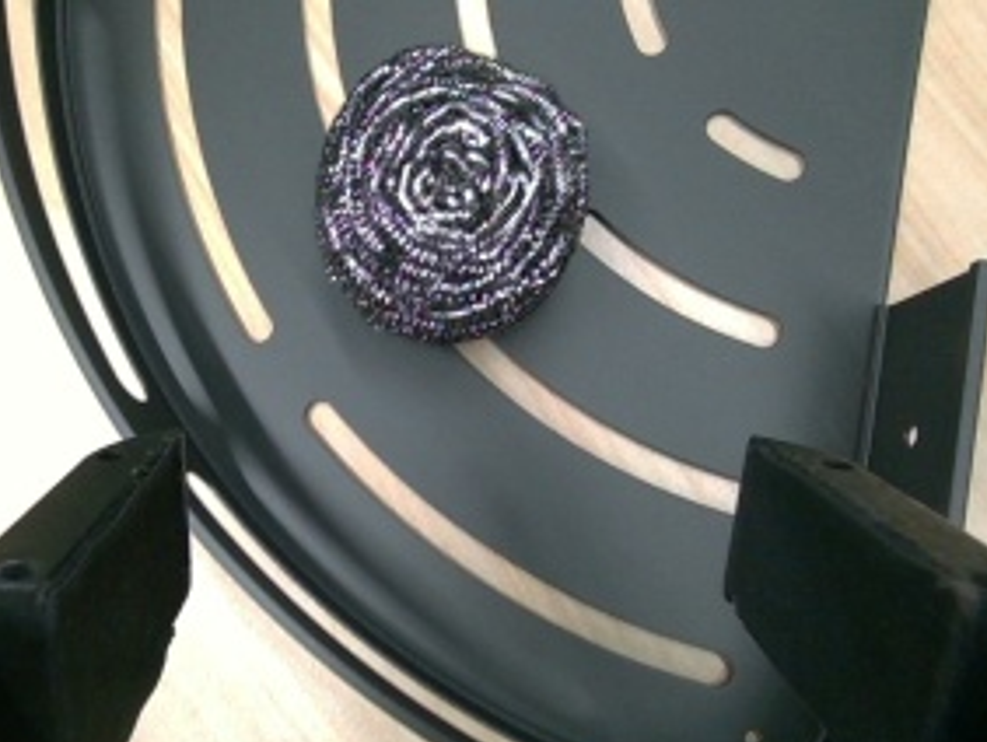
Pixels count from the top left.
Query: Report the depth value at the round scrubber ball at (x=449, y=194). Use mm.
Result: 155 millimetres
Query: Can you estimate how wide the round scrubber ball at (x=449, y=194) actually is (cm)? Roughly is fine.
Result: 6 centimetres
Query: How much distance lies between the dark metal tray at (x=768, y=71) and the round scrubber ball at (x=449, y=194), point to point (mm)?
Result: 95 millimetres
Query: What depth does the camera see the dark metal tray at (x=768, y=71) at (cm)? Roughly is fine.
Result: 19 centimetres
